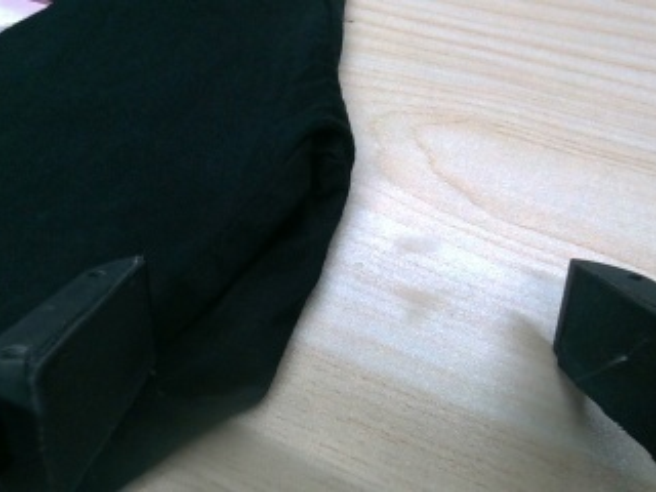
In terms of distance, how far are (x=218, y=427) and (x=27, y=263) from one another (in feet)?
0.18

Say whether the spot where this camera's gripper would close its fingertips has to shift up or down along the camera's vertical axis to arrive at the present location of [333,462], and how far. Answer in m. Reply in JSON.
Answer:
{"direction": "down", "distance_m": 0.037}

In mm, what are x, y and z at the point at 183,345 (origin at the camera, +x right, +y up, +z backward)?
(-28, -20, -86)

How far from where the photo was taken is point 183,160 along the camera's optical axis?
10.7 centimetres

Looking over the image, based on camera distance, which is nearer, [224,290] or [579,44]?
[224,290]

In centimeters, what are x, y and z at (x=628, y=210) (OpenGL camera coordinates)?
(7.8, 0.9, -11.7)

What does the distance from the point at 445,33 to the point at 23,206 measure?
13.6 centimetres

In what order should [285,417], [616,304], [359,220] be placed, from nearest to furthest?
[616,304], [285,417], [359,220]

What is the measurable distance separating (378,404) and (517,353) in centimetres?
3.3

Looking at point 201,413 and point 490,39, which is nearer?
point 201,413

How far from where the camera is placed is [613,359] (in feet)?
0.24

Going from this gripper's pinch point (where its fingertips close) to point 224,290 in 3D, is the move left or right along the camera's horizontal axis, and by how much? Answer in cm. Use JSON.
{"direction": "left", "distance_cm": 2.6}

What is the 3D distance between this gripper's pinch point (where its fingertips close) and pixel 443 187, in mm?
35

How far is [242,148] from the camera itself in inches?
4.29

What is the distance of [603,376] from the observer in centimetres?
7.6

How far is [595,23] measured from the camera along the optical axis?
0.15m

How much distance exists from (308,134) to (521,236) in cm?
5.9

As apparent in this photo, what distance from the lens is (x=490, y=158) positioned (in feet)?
0.41

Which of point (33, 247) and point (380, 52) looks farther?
point (380, 52)

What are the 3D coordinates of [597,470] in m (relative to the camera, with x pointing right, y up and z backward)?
(0.053, -0.044, -0.089)

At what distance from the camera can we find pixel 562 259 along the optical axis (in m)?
0.11

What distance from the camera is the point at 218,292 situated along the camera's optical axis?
9.2 cm

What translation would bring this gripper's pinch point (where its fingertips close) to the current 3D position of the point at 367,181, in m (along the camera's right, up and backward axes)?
(0.006, 0.024, -0.007)

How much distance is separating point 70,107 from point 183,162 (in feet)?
0.14

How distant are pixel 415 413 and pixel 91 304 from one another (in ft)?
0.22

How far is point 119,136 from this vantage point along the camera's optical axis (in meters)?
0.11

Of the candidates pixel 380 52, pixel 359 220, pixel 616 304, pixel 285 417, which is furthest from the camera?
pixel 380 52
